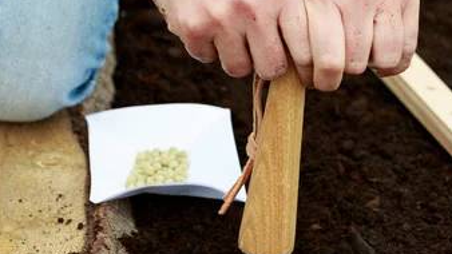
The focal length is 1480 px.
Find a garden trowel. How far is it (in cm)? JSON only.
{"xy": [273, 195], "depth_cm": 102.4}
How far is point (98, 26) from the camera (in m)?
1.27
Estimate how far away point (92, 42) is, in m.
1.26
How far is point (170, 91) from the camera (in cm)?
131.0
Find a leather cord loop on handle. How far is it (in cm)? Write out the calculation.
Position in the image: (249, 146)
Endpoints: (223, 214), (264, 80)
Span in the image = sqrt((264 - 223)^2 + (214 - 80)^2) = 140 px
Physical span ≈ 9.7 cm
Depth = focal length * physical span / span in the image = 1480 * 9.7 / 140 = 102.5 cm
